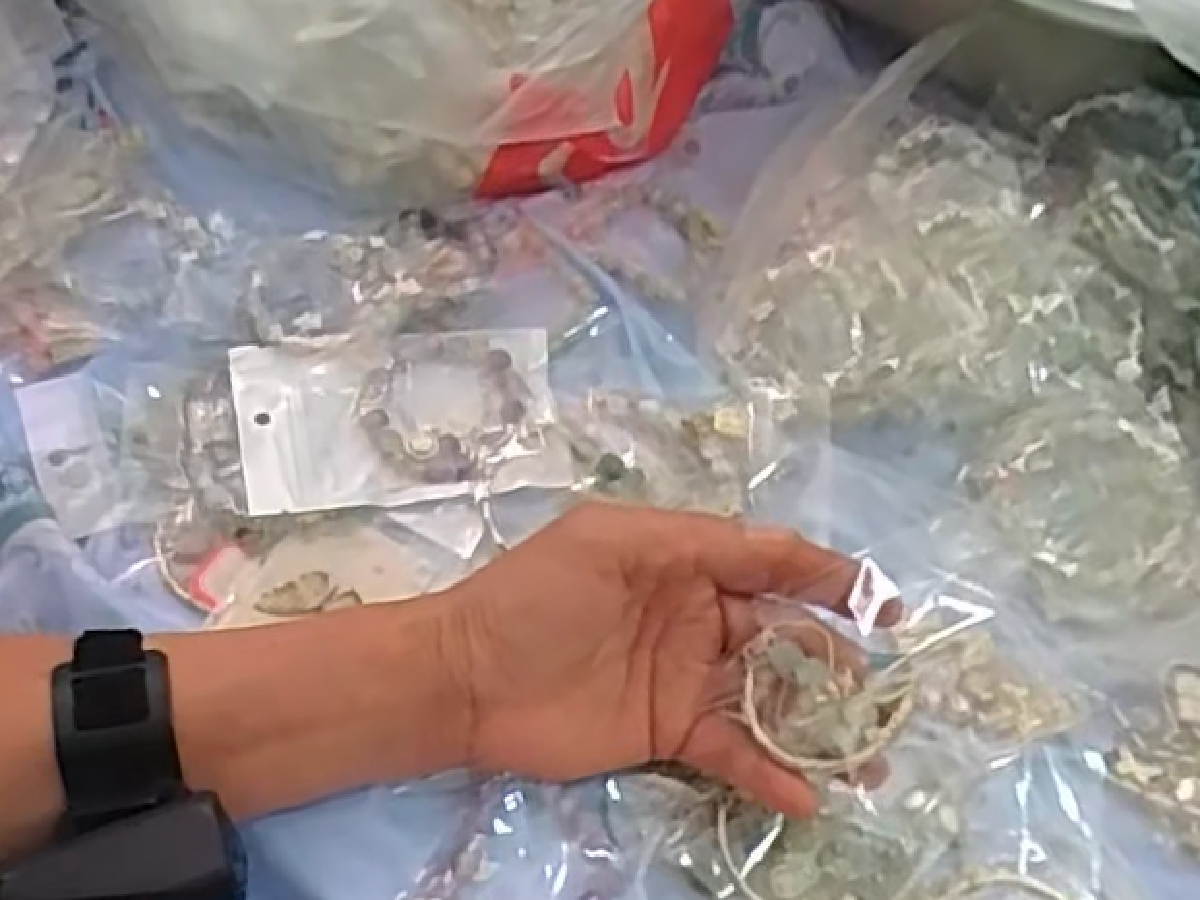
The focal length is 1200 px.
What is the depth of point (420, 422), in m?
0.456
